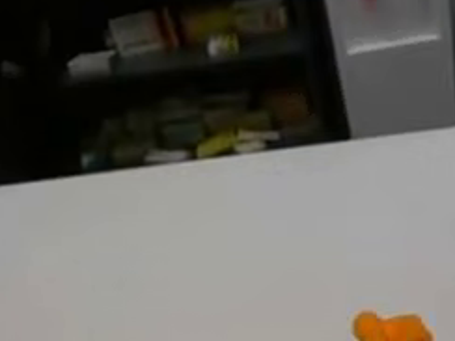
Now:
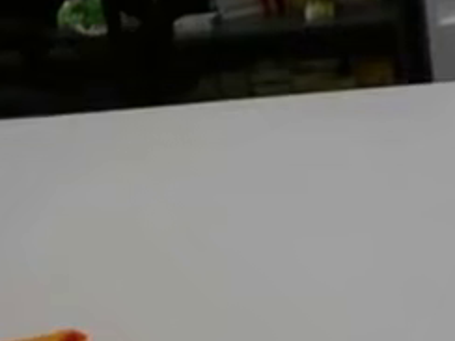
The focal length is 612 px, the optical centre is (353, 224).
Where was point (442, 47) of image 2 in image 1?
[353, 80]
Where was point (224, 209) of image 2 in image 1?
[81, 320]
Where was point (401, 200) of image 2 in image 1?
[288, 297]
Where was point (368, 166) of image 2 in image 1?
[251, 254]
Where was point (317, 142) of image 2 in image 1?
[195, 224]
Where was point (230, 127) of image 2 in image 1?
[96, 208]
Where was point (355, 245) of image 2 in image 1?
out of view
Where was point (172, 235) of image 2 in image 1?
out of view
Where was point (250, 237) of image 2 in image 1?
out of view
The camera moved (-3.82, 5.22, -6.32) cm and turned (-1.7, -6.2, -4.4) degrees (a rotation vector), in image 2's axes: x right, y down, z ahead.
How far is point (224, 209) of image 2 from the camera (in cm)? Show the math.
In image 1: (81, 320)
Lens distortion: small
With the camera's turn undone = (81, 320) rotated by (1.7, 6.2, 4.4) degrees = (152, 280)
Disparity in x = 152 - 224 = -72 px
Pixels from centre = 152 - 353 = -201 px
Depth = (focal length * move right - pixels from centre * move ahead) / disparity = (612 * (-3.82) - (-201) * (-6.32)) / (-72) = (-2337.84 - 1270.32) / (-72) = -3608.16 / (-72) = 50.1 cm
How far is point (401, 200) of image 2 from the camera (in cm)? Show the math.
In image 1: (288, 297)
Lens distortion: small
With the camera's turn undone = (288, 297) rotated by (1.7, 6.2, 4.4) degrees = (350, 276)
Disparity in y = 276 - 200 = 76 px
Pixels from centre = 276 - 224 = 52 px
Depth = (focal length * move down - pixels from centre * move ahead) / disparity = (612 * 5.22 - 52 * (-6.32)) / 76 = (3194.64 - (-328.64)) / 76 = 3523.28 / 76 = 46.4 cm
